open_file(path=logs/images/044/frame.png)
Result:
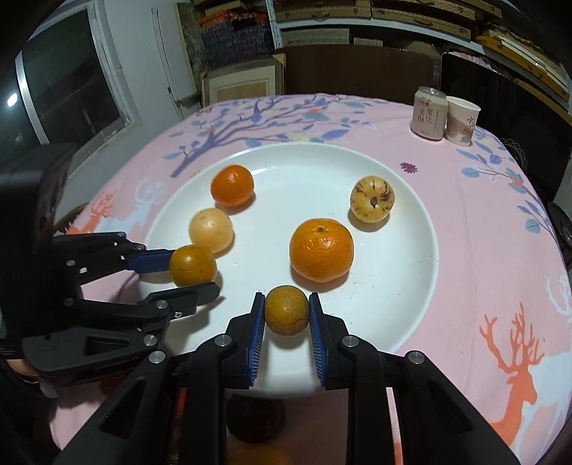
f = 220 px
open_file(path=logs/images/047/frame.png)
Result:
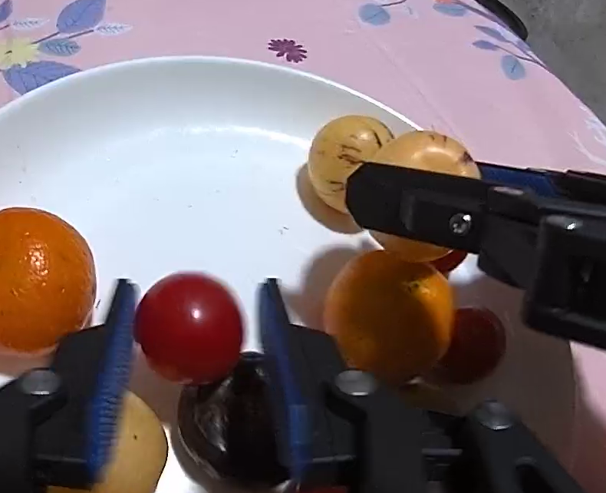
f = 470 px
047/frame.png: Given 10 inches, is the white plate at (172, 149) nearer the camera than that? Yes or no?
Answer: yes
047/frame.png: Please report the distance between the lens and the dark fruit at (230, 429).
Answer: 4.9 inches
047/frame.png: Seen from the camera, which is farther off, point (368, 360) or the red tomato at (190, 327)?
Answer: point (368, 360)
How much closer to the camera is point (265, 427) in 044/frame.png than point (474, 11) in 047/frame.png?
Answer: 12.4 inches
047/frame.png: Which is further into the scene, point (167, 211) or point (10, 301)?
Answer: point (167, 211)
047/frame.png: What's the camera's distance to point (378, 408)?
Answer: 3.1 inches
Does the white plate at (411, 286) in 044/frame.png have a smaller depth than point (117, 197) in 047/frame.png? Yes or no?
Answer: yes
